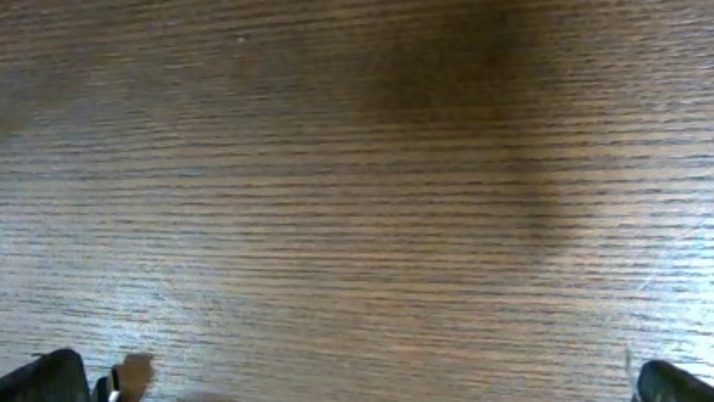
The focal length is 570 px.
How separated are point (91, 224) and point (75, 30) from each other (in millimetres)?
50

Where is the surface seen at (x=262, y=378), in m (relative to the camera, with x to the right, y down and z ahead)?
(-0.025, 0.047, 0.154)

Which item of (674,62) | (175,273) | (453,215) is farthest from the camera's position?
(175,273)

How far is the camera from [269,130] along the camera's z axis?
0.13 metres

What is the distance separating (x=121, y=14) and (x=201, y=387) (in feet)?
0.33

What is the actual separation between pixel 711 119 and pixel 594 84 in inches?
0.87

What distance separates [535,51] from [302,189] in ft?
0.19

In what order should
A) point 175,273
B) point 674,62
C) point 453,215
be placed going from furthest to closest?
1. point 175,273
2. point 453,215
3. point 674,62

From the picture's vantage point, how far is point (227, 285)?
0.479ft

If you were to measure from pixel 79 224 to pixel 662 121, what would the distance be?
0.462 ft

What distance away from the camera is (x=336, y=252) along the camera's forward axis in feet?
0.44

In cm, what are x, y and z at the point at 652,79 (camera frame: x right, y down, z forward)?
(5.5, -2.3, 10.3)

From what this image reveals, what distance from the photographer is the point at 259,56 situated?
0.12 m

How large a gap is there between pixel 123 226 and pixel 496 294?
0.10 meters

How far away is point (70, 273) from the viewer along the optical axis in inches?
6.25

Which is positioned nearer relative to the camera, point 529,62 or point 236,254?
point 529,62

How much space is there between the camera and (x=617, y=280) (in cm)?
11.9

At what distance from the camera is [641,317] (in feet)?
0.40

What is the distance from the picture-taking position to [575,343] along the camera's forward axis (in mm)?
127

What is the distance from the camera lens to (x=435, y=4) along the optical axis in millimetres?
108

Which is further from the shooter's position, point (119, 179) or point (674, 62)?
point (119, 179)

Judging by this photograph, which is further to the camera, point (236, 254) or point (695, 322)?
point (236, 254)

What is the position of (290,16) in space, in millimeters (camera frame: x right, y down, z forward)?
(-14, -38, 116)
